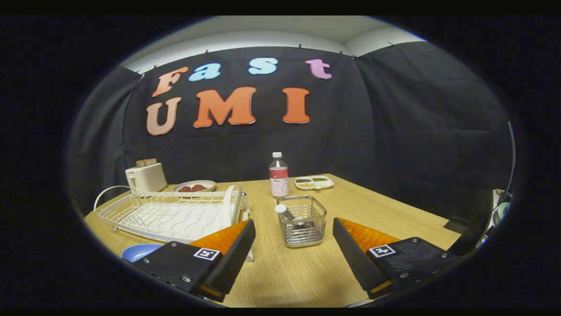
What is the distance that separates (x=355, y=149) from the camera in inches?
35.31

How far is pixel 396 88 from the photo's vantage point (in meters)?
0.687

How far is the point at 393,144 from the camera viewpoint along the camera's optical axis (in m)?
0.787

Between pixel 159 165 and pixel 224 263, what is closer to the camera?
pixel 224 263

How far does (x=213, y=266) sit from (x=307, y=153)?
82.3cm

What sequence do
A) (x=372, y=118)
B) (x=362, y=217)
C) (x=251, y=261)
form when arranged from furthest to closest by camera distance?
(x=372, y=118) → (x=362, y=217) → (x=251, y=261)

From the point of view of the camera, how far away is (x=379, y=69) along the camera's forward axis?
0.755 meters

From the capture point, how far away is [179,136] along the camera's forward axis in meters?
0.738

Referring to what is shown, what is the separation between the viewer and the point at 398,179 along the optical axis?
2.500ft

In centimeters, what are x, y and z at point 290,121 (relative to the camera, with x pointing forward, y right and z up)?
(82.8, 5.3, 22.5)

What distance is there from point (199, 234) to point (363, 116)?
3.548ft

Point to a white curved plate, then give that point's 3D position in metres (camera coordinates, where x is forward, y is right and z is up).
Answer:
(205, 184), at (0.692, -0.370, -0.140)

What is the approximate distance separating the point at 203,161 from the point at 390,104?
119.0 cm

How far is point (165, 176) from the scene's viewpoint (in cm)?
73.2

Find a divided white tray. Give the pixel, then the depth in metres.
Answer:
(314, 182), 0.630 metres

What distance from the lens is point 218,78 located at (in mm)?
749

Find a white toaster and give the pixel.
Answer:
[146,176]

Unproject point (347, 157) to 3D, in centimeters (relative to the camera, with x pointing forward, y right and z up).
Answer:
(89.2, 40.6, 1.0)

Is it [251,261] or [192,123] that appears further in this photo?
[192,123]

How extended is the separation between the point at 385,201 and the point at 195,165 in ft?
2.891
